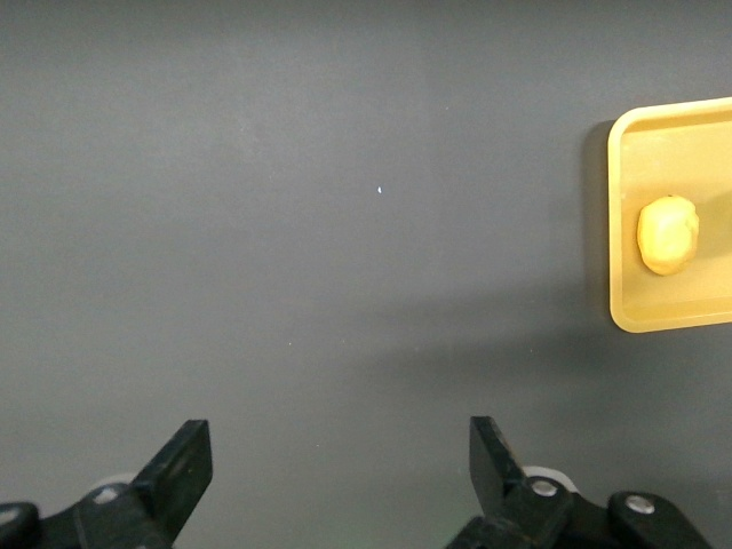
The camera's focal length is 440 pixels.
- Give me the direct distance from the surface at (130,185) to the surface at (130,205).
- Looks like 2.3 cm.
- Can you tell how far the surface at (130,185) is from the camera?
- Approximately 51.6 cm.
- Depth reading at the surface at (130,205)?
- That's 52.0 cm.
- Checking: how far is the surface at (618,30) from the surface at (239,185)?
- About 46.8 cm, straight-line.
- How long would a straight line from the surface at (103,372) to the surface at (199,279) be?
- Looks like 17.6 cm.
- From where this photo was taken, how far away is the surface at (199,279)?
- Roughly 53.8 cm.
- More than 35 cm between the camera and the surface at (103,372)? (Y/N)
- Y
